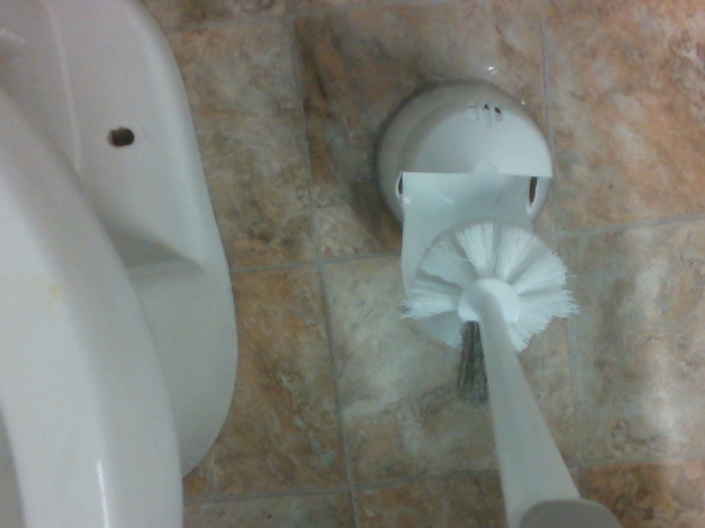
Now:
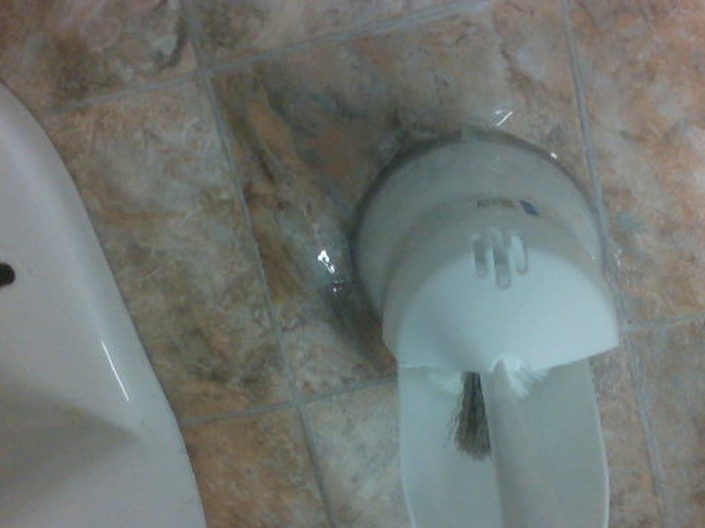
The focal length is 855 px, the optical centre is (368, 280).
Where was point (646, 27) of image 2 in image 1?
[592, 21]
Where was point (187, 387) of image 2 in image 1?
[239, 243]
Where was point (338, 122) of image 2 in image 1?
[377, 61]
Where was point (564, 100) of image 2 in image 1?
[533, 65]
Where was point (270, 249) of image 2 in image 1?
[317, 147]
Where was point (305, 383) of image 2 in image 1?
[327, 248]
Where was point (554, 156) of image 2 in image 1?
[524, 103]
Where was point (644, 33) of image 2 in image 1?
[591, 25]
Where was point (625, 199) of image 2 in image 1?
[568, 140]
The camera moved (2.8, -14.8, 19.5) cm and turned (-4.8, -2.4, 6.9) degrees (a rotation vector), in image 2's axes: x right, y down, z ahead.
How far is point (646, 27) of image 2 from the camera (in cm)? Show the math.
In image 1: (592, 21)
Lens distortion: small
With the camera's turn undone = (592, 21) rotated by (4.8, 2.4, -6.9) degrees = (600, -91)
Parallax in y = -91 - 27 = -118 px
Pixels from centre = -91 - 280 = -371 px
Depth = (focal length * move down - pixels from centre * move ahead) / parallax = (855 * (-14.8) - (-371) * 19.5) / (-118) = (-12654 - (-7234.5)) / (-118) = -5419.5 / (-118) = 45.9 cm
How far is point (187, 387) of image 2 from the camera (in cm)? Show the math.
In image 1: (239, 243)
Lens distortion: small
With the camera's turn undone = (239, 243) rotated by (4.8, 2.4, -6.9) degrees = (267, 185)
Parallax in y = 185 - 387 = -202 px
Pixels from centre = 185 - 280 = -95 px
Depth = (focal length * move down - pixels from centre * move ahead) / parallax = (855 * (-14.8) - (-95) * 19.5) / (-202) = (-12654 - (-1852.5)) / (-202) = -10801.5 / (-202) = 53.5 cm
